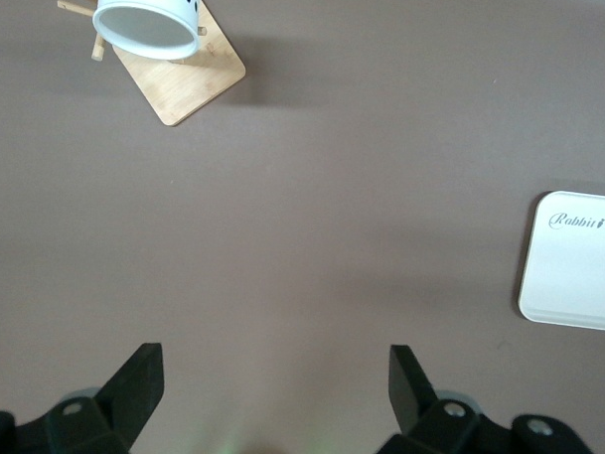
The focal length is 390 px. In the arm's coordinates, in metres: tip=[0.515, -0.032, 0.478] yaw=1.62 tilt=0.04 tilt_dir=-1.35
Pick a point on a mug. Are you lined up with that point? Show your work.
Mug: pixel (134, 21)
Going straight down, the gripper lands at: (305, 229)
Gap right in the picture ≈ -0.150 m
Gap up in the picture ≈ 0.235 m
Picture right, in the arm's axes = (cos(yaw), sin(yaw)) = (cos(1.62), sin(1.62)) = (-0.049, 0.999)
Picture up, in the arm's axes = (-sin(yaw), cos(yaw)) = (-0.999, -0.049)
Move = gap right × picture right + gap up × picture up = -0.150 × (-0.049, 0.999) + 0.235 × (-0.999, -0.049) = (-0.227, -0.161) m
Target = tip + move = (0.515, -0.032) + (-0.227, -0.161) = (0.288, -0.193) m
Length of the move = √((-0.227)² + (-0.161)²) = 0.278 m
Lined up (within 0.02 m)? 0.278 ≥ 0.02, so no
